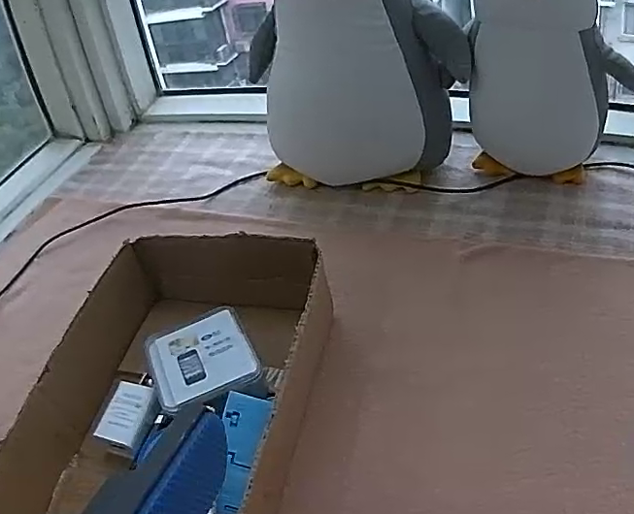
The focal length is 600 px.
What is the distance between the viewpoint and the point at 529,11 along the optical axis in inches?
16.45

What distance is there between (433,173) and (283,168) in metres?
0.15

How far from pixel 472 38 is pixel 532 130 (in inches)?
3.77

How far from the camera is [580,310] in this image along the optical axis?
395 millimetres

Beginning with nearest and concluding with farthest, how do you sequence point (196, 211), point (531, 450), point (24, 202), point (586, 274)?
point (531, 450), point (586, 274), point (196, 211), point (24, 202)

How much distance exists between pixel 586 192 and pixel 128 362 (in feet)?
1.36

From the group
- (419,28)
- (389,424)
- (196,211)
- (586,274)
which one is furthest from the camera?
(196,211)

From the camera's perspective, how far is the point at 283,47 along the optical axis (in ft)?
1.70

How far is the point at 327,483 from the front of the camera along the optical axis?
1.123ft

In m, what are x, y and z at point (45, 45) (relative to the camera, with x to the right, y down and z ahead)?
(-0.360, -0.263, 0.682)

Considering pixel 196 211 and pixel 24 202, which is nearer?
pixel 196 211

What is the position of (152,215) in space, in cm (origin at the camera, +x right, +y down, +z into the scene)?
(-17.0, -4.1, 60.4)

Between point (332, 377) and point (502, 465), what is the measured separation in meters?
0.13

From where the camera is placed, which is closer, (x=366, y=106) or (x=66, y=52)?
(x=366, y=106)

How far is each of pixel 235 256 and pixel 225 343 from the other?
3.11 inches

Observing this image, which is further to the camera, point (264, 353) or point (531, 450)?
point (264, 353)

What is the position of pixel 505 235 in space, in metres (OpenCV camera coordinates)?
(0.154, -0.018, 0.477)

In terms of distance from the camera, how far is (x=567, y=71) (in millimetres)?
439

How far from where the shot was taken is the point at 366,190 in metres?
0.56

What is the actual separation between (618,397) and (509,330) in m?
0.09

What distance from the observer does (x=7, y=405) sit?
44.6cm

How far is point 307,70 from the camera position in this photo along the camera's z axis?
50.8cm

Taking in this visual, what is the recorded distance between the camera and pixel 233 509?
320mm
